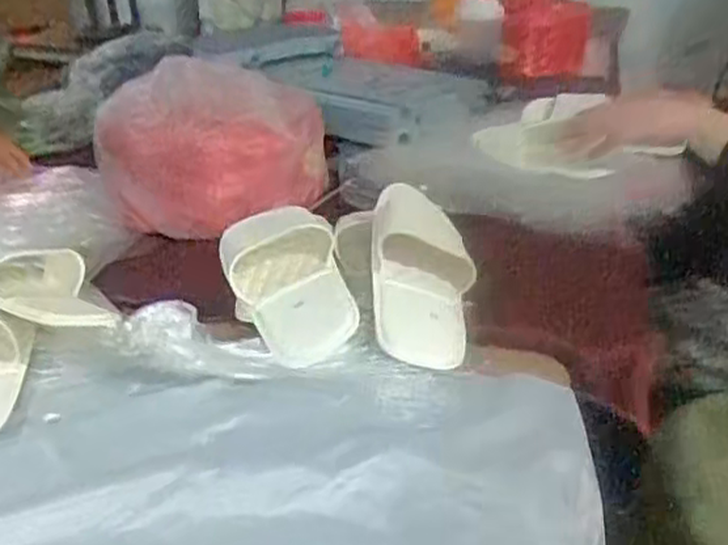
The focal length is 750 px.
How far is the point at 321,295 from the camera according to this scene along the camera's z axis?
735 millimetres

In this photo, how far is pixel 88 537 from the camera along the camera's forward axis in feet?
1.695

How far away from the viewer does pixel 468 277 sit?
80.2 cm

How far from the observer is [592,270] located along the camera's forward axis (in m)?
0.904

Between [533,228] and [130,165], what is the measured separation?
523 millimetres

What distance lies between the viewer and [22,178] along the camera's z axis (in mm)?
1191

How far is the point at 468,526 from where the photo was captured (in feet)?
1.698

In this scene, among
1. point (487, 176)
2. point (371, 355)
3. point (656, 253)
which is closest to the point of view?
point (371, 355)

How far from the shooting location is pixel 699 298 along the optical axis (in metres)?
0.935

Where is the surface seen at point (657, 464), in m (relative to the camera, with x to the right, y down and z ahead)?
(0.296, 0.193, 0.753)

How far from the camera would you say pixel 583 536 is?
527 millimetres

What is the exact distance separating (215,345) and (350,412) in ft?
0.496

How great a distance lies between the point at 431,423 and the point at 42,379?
0.366 m

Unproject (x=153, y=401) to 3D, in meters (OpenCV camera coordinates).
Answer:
(-0.185, 0.113, 0.656)

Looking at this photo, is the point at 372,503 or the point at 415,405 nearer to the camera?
the point at 372,503

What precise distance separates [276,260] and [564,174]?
393mm

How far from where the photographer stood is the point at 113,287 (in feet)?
2.783

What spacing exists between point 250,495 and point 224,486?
0.023 m

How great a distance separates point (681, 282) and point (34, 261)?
30.14 inches

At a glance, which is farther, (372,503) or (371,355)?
(371,355)

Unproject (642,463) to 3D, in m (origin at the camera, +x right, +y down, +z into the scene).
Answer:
(0.277, 0.190, 0.745)

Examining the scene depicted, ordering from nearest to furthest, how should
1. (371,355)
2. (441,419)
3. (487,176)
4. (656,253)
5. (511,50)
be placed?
1. (441,419)
2. (371,355)
3. (656,253)
4. (487,176)
5. (511,50)

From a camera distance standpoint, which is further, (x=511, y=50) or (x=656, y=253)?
(x=511, y=50)
